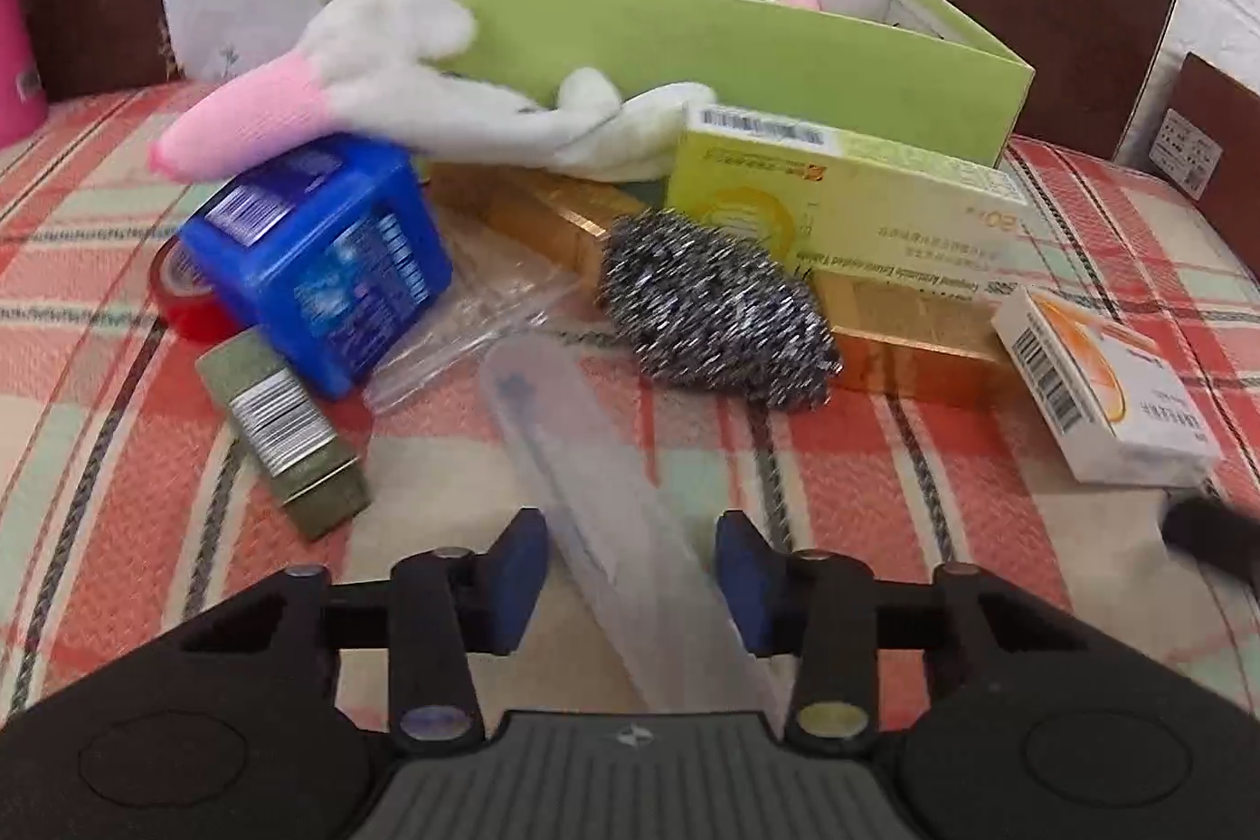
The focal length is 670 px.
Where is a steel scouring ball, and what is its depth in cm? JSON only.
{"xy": [715, 312], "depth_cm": 17.4}
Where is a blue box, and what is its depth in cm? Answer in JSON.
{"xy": [326, 258], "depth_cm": 15.2}
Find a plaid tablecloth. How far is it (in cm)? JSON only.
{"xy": [81, 294], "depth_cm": 19.6}
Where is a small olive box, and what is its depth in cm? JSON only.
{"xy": [289, 430], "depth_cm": 14.9}
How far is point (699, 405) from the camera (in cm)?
19.6
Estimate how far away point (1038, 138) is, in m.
0.41
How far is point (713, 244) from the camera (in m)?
0.18
